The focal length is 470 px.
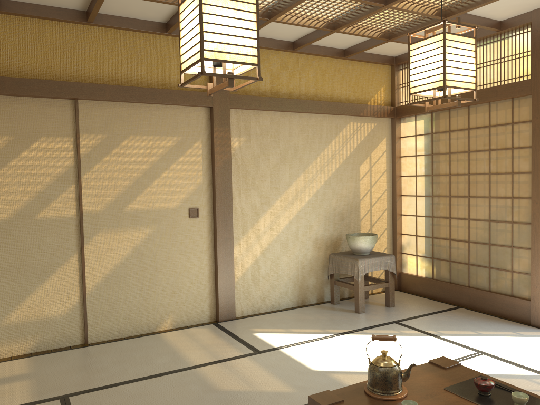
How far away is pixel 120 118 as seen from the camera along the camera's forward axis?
4.39 metres

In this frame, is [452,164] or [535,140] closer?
[535,140]

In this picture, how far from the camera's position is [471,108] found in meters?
5.10

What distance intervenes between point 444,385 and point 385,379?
0.38 meters

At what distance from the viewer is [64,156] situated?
4.19m

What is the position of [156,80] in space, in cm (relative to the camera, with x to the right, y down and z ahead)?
(-110, -118, 454)

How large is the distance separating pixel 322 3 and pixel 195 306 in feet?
10.2

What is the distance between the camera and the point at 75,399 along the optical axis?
3174 mm

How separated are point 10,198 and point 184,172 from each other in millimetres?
1556

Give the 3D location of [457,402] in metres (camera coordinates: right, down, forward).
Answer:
(0.92, 0.99, 2.30)

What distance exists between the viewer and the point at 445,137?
17.8 ft

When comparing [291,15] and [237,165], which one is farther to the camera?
[237,165]

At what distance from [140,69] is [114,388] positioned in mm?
2829

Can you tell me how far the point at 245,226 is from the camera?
5056 millimetres

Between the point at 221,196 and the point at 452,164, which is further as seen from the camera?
the point at 452,164

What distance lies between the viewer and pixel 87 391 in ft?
10.8

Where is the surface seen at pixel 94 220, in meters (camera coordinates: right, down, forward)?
(-1.61, 0.17, 4.31)

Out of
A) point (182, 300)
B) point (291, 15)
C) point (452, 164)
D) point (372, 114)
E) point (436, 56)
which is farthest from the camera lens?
point (372, 114)

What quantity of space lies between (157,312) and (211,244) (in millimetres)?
862

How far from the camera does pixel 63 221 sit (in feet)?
13.8

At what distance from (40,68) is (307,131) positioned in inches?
110

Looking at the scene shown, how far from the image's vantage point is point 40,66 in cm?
404

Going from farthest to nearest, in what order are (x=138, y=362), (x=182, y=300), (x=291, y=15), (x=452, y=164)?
(x=452, y=164)
(x=182, y=300)
(x=291, y=15)
(x=138, y=362)
